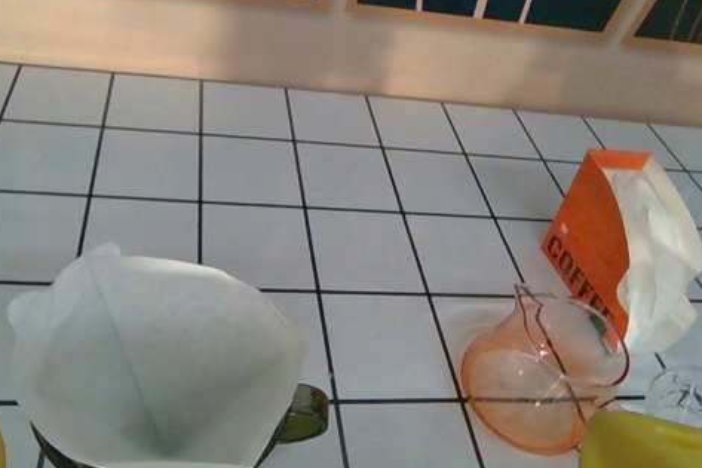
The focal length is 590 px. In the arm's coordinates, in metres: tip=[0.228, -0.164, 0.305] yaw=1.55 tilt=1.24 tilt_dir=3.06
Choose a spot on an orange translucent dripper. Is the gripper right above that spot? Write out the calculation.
Orange translucent dripper: at (539, 378)
Spot straight below the gripper: below the image
Offset right in the image ≈ 0.265 m
Offset up in the image ≈ 0.205 m
Image right, in the arm's axes = (cos(yaw), sin(yaw)) = (cos(1.55), sin(1.55)) = (0.021, 1.000)
Image up, in the arm's axes = (-sin(yaw), cos(yaw)) = (-1.000, 0.021)
Move = offset right × image right + offset up × image up = 0.265 × (0.021, 1.000) + 0.205 × (-1.000, 0.021) = (-0.199, 0.269) m
Target = tip + move = (0.228, -0.164) + (-0.199, 0.269) = (0.029, 0.105) m
Distance to move = √((-0.199)² + 0.269²) = 0.335 m
Lined up (within 0.02 m)? 0.335 ≥ 0.02, so no
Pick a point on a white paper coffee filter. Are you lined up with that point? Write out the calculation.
White paper coffee filter: at (146, 363)
Spot straight below the gripper: below the image
Offset right in the image ≈ -0.036 m
Offset up in the image ≈ 0.100 m
Image right, in the arm's axes = (cos(yaw), sin(yaw)) = (cos(1.55), sin(1.55)) = (0.021, 1.000)
Image up, in the arm's axes = (-sin(yaw), cos(yaw)) = (-1.000, 0.021)
Move = offset right × image right + offset up × image up = -0.036 × (0.021, 1.000) + 0.100 × (-1.000, 0.021) = (-0.101, -0.034) m
Target = tip + move = (0.228, -0.164) + (-0.101, -0.034) = (0.127, -0.198) m
Distance to move = √((-0.101)² + (-0.034)²) = 0.107 m
Lined up (within 0.02 m)? 0.107 ≥ 0.02, so no
